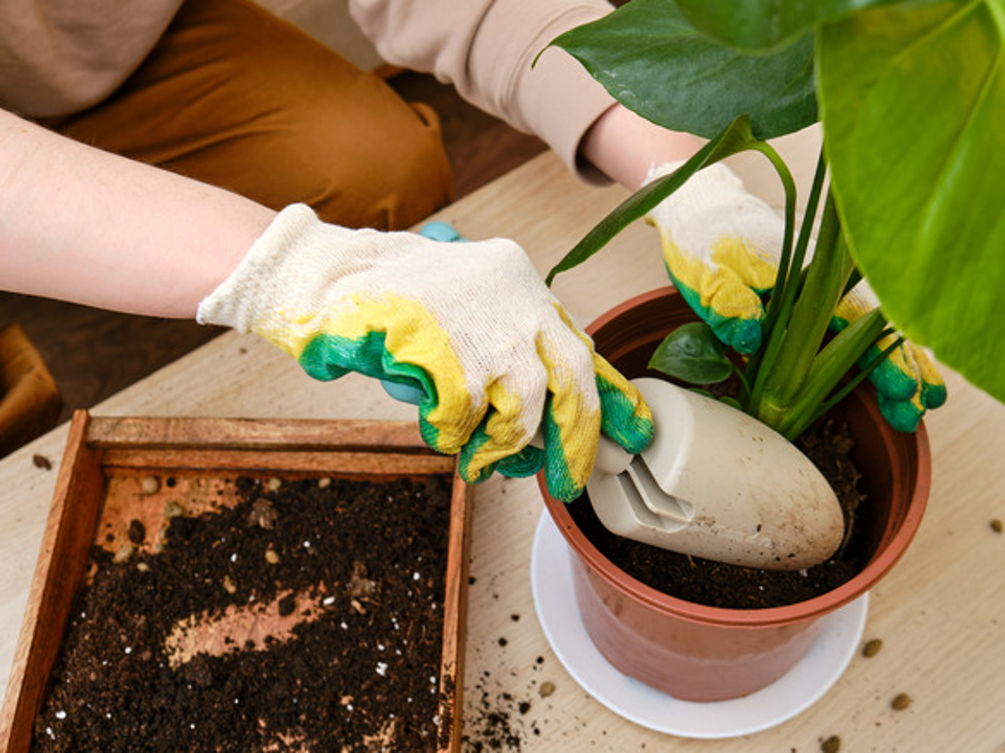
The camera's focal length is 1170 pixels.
Input: teleop here, will the terracotta plastic pot fit between the pads at 400 millimetres open?
Output: yes
Input: How far should the jaws open to grab the white plastic scoop at pixel (709, 483), in millimetres? Roughly is fine. Say it as you would aloud.
Output: sixty-eight millimetres
Input: how wide is the pot rim, more than 300 millimetres?
Output: no
